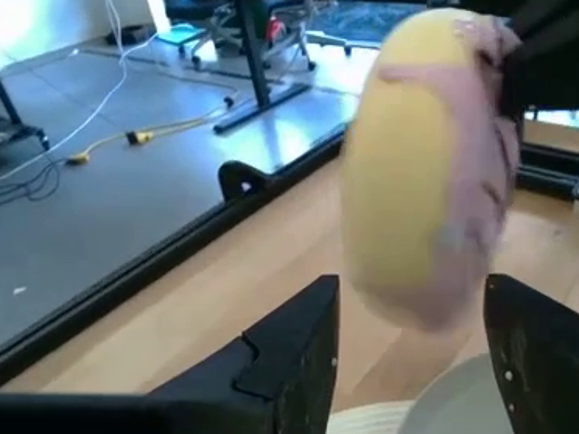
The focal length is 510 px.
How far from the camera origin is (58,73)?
5090 mm

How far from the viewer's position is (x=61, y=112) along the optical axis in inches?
163.86

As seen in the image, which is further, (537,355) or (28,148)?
(28,148)

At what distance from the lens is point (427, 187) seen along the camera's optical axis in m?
0.11

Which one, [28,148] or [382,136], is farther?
[28,148]

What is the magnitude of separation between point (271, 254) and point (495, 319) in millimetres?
447

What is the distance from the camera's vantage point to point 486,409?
0.32m

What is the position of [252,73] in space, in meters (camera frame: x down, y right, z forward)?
(-0.999, -0.243, 3.566)

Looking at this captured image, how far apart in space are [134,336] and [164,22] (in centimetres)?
560.7

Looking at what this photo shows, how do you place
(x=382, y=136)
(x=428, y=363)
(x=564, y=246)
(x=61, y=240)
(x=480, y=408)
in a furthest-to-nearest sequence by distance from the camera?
(x=61, y=240) → (x=564, y=246) → (x=428, y=363) → (x=480, y=408) → (x=382, y=136)

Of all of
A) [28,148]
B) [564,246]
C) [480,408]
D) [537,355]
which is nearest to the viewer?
[537,355]

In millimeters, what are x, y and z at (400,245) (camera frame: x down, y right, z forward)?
(6, 25, 112)

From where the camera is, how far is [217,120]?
358.7 cm

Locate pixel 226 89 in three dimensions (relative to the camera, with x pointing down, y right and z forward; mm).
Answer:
(-1025, -490, 4133)

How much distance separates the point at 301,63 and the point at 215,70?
772mm

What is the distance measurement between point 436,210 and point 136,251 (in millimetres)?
2373

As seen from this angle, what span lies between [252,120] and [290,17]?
66.72 inches

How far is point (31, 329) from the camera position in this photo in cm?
47.7

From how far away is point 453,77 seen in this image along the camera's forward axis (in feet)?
0.38

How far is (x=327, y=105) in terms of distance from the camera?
357.5cm

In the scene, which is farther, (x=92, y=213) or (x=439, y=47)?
(x=92, y=213)

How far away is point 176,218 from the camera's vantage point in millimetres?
2563

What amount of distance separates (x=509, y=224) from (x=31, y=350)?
1.508 feet
